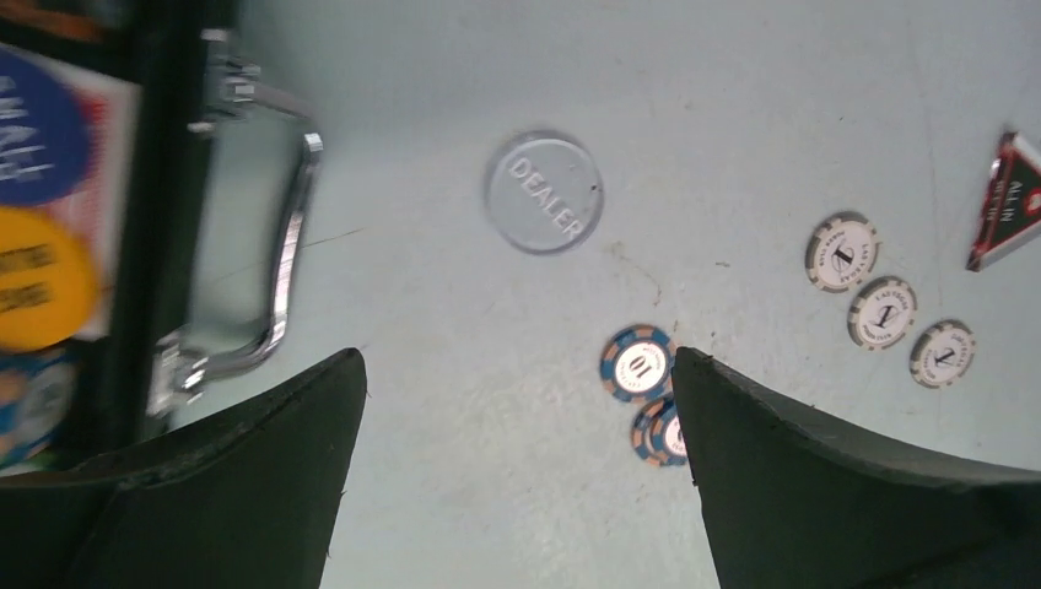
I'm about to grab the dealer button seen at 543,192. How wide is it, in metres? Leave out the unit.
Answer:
0.052
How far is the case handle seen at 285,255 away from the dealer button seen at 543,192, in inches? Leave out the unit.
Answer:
4.3
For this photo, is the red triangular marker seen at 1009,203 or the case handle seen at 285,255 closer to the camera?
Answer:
case handle
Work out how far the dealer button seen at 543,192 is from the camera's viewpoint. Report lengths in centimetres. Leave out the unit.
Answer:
22.9
